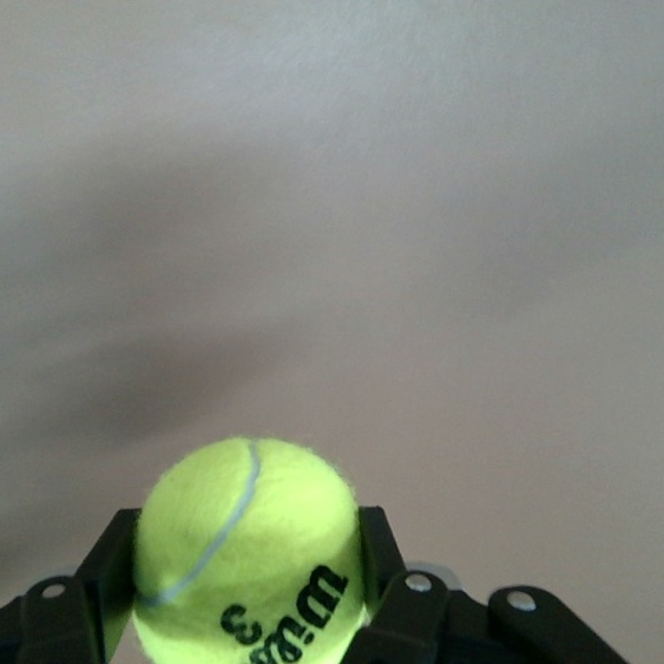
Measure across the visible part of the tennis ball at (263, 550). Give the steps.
Physical span ≈ 5.6 cm
Edges: (134, 550), (360, 550)
Apparent span = 360 − 134 = 226 px
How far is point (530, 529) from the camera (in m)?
0.426
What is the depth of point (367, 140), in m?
0.306
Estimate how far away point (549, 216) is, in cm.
33.2
